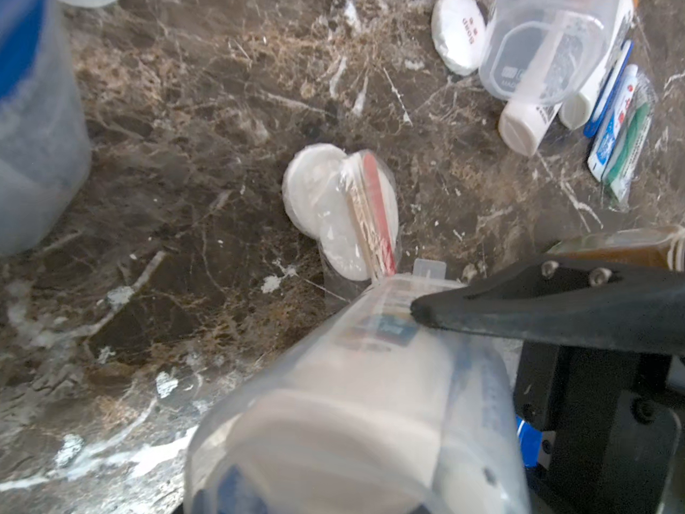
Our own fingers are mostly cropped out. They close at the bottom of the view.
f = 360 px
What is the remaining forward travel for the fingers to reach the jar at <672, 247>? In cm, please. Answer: Still 16.2 cm.
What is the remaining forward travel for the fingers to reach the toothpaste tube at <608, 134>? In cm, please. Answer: Still 30.3 cm.
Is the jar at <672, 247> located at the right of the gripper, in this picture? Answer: yep
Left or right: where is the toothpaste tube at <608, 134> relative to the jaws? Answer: From what I can see, right.
